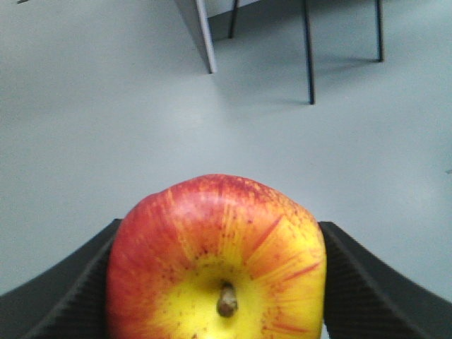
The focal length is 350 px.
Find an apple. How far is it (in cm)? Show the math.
Pixel: (217, 258)
Edges: (109, 256), (325, 256)
Apparent span = 325 - 109 = 216 px
Real span ≈ 6.5 cm
Depth = focal length · real span / apparent span = 350 · 6.5 / 216 = 10.5 cm
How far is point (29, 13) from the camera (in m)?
1.749
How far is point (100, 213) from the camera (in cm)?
122.6
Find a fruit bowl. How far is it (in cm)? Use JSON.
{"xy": [372, 301], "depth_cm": 8.7}
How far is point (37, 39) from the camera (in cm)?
165.4
